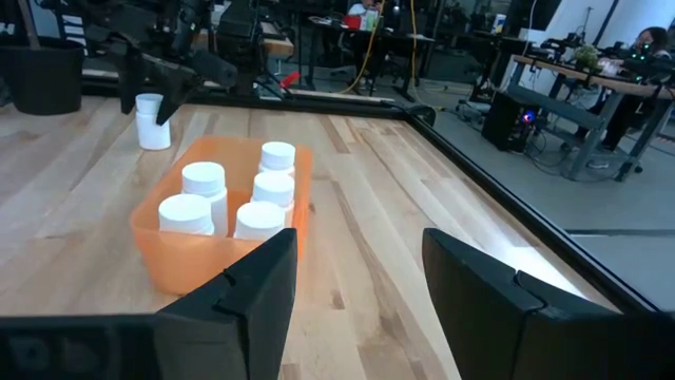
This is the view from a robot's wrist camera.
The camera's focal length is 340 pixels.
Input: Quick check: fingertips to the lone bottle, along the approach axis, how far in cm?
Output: 36.3 centimetres ahead.
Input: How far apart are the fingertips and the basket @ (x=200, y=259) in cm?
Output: 17.0 centimetres from the fingertips.
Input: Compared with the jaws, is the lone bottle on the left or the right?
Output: That's left.
